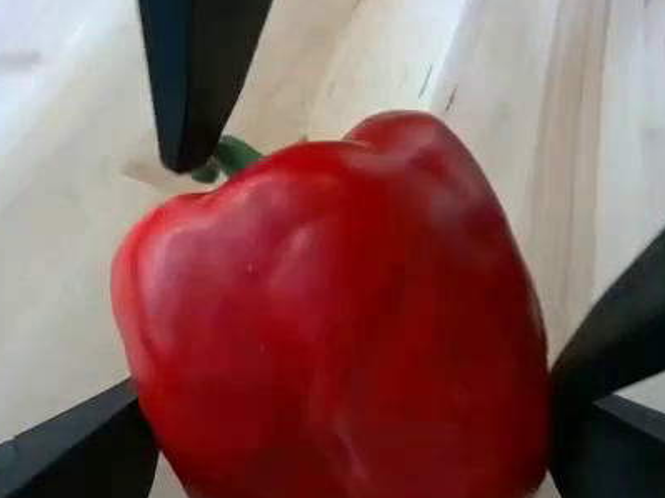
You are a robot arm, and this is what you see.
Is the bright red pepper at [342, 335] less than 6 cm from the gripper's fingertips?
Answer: yes
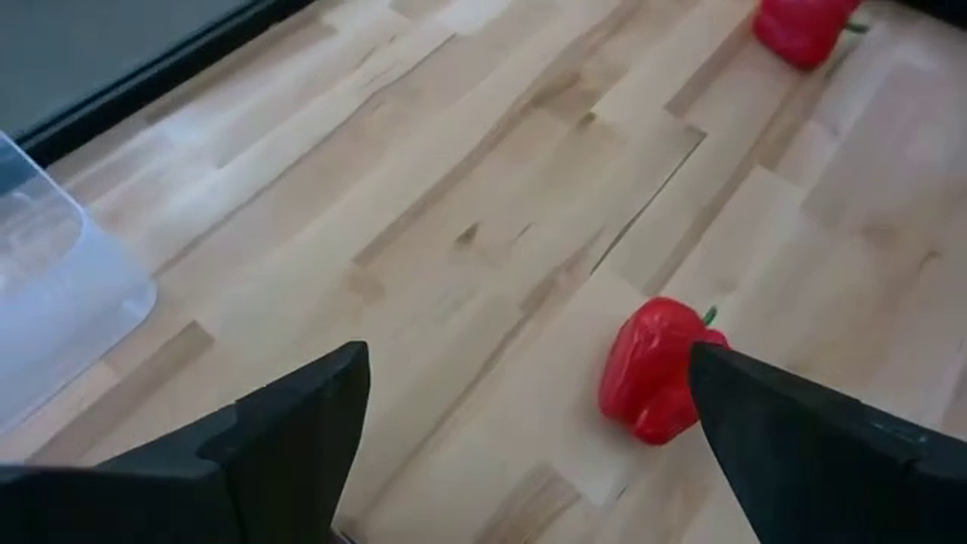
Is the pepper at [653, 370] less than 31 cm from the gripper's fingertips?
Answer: yes
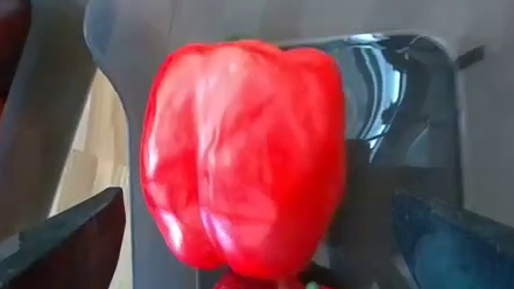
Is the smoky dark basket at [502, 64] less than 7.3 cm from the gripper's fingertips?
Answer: no
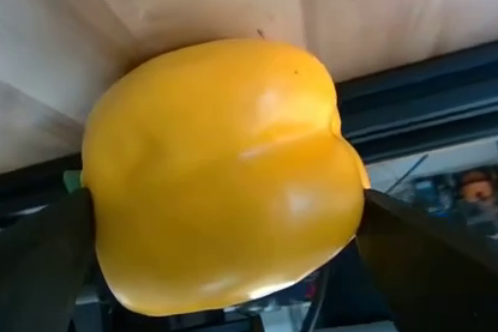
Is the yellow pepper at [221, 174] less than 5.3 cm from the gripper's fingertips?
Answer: yes
